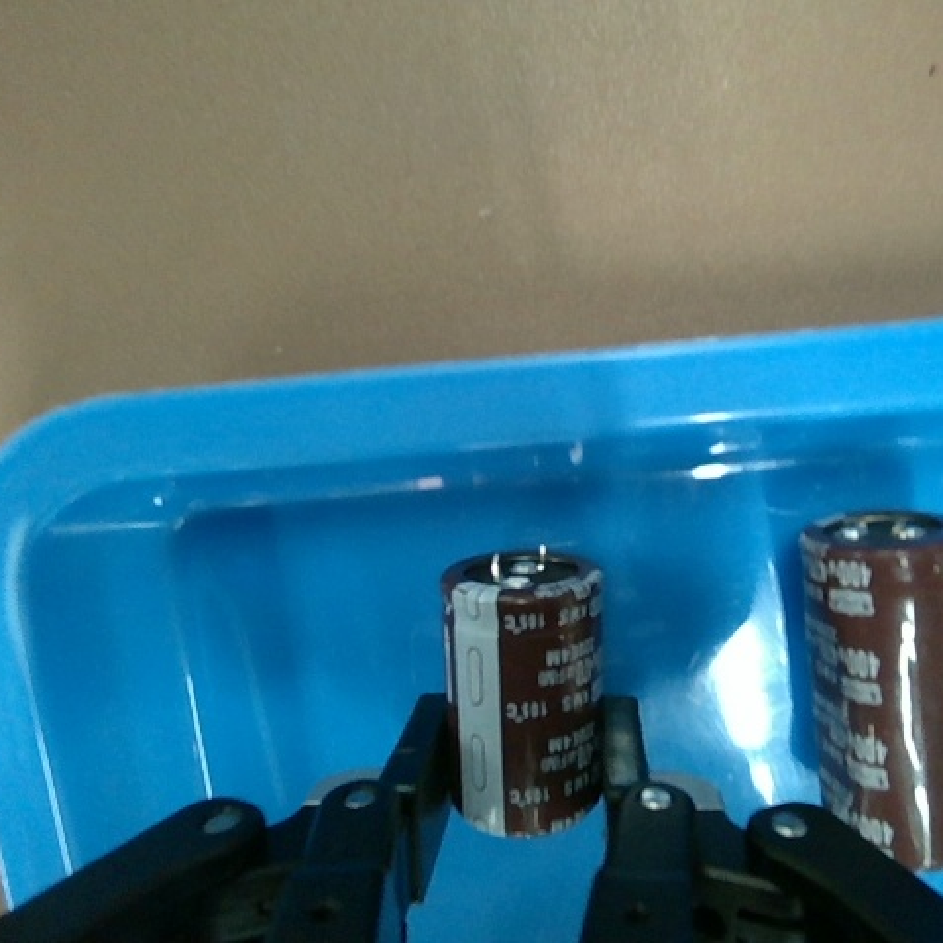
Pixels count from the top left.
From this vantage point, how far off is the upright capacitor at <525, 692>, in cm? The depth is 12.5 cm.
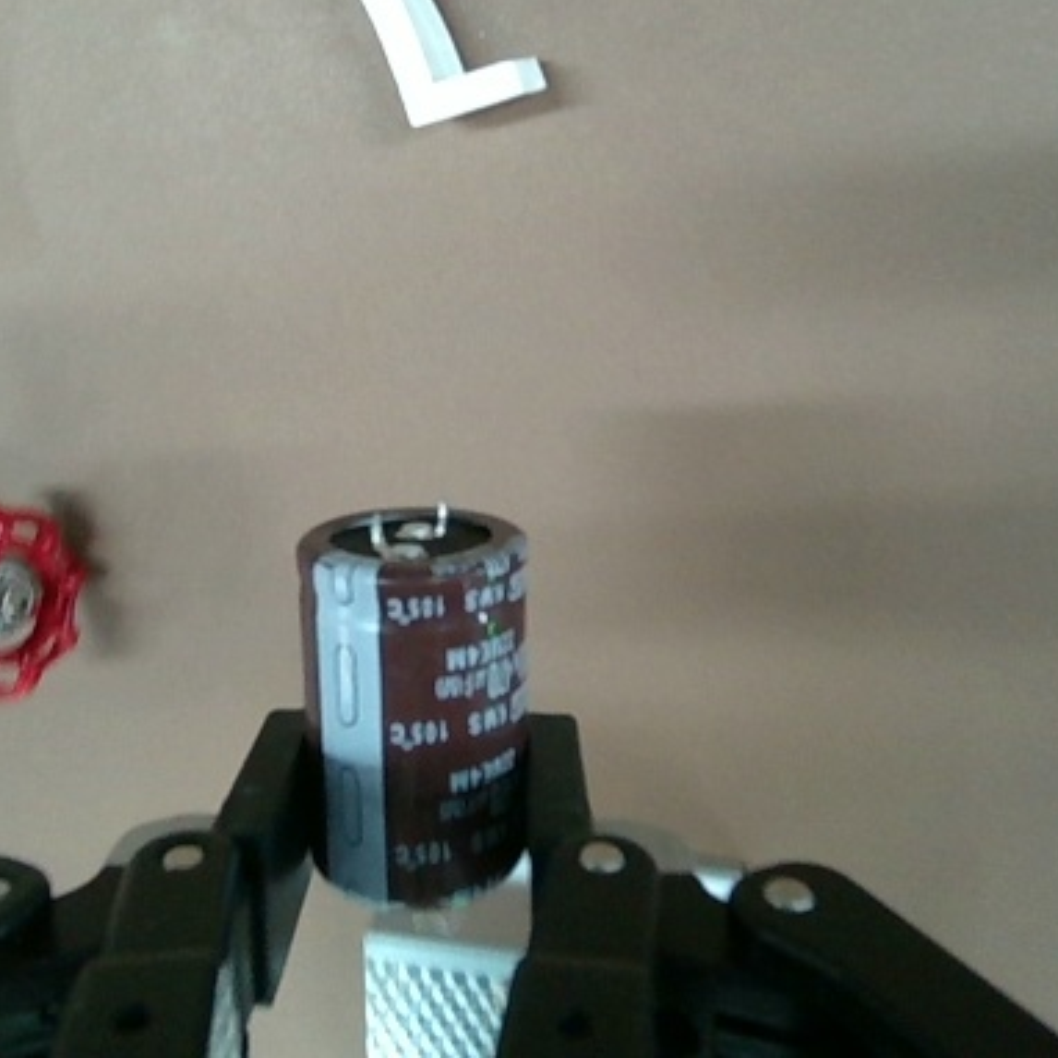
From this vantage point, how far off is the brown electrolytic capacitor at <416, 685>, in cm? The depth is 12.8 cm.
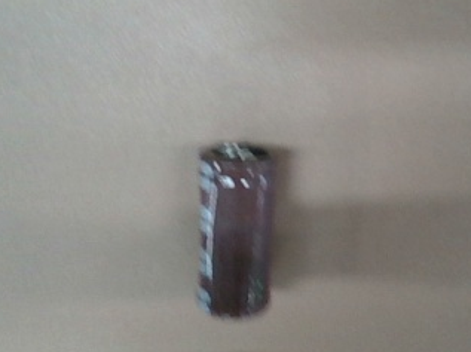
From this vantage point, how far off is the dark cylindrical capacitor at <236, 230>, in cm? The depth is 21.0 cm.
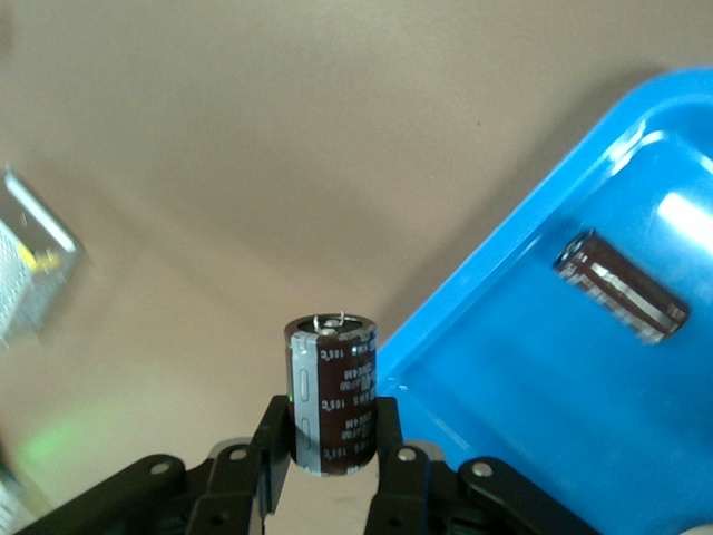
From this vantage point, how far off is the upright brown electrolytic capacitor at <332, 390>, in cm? The depth is 13.0 cm.
